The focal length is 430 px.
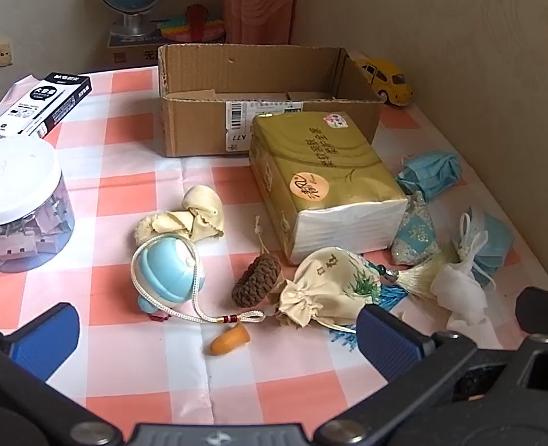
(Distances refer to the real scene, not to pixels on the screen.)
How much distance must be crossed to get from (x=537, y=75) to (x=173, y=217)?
14.96 inches

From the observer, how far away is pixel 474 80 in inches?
17.82

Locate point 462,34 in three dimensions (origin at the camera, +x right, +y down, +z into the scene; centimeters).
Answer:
(24.0, -22.5, 45.4)

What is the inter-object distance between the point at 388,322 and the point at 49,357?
10.1cm

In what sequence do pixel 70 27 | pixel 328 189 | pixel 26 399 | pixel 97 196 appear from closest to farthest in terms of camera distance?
pixel 26 399 → pixel 328 189 → pixel 97 196 → pixel 70 27

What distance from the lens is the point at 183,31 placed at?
3.670 ft

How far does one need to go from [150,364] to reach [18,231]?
0.466ft

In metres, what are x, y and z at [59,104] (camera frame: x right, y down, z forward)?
(-0.252, -0.141, 0.449)

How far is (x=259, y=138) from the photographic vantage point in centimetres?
37.4

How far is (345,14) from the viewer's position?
2.387 feet

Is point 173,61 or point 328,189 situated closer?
point 328,189

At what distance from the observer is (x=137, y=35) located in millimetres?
1110

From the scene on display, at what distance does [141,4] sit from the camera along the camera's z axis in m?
1.040

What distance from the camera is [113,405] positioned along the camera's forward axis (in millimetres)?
241

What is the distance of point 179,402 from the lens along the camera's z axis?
0.824ft

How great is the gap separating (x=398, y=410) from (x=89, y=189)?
37.5 centimetres

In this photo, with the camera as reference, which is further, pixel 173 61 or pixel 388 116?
pixel 388 116

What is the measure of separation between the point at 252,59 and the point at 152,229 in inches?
10.63

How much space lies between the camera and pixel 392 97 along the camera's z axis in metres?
0.549

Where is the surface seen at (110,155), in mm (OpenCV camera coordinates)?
(-170, -71, 421)

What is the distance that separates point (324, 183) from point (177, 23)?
41.71 inches

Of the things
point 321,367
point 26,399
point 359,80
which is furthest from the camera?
point 359,80

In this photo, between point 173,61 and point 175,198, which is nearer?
point 175,198
